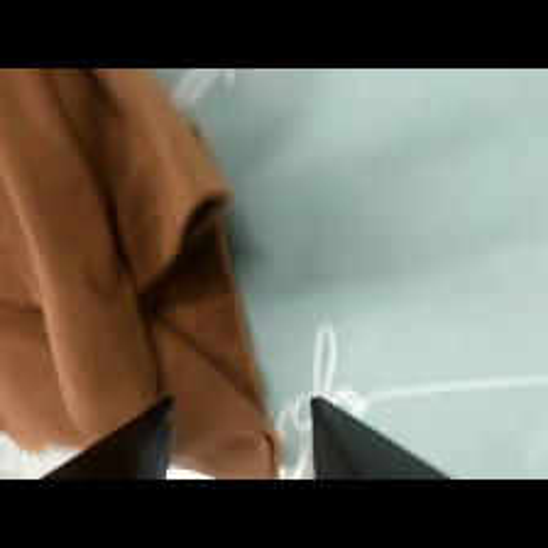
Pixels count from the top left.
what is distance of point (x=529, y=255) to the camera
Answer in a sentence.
As far as I can tell, point (x=529, y=255) is 6.5 inches from the camera.
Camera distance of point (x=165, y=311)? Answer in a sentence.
Relative to the camera, point (x=165, y=311) sits at a depth of 8.7 inches.
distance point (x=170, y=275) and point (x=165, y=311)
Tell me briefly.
The straight-line distance between point (x=170, y=275) and point (x=165, y=311) is 0.6 inches.
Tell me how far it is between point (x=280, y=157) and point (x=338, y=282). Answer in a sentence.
Measured point to point, point (x=280, y=157) and point (x=338, y=282) are 1.9 inches apart.
